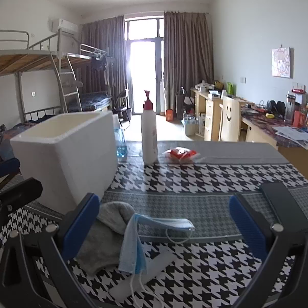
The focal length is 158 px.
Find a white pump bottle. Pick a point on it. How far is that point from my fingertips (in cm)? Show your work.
Where the fingertips would meet: pixel (165, 192), depth ≈ 12.9 cm
White pump bottle: pixel (149, 136), depth ≈ 40.3 cm
Forward = object depth - fingertip depth = 40.3 - 12.9 = 27.4 cm
Right of the fingertips ≈ -4.0 cm
Down from the fingertips ≈ -6.9 cm
Straight-line distance = √(forward² + right² + down²) = √(27.4² + (-4.0)² + (-6.9)²) = 28.5 cm
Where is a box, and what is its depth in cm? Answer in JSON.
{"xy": [66, 154], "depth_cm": 19.4}
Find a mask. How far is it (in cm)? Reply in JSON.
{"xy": [135, 244], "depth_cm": 16.9}
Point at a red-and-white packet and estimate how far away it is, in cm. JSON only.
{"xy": [181, 154], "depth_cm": 43.7}
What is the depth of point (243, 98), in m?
1.985
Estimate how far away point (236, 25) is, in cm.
170.8
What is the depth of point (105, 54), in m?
2.785
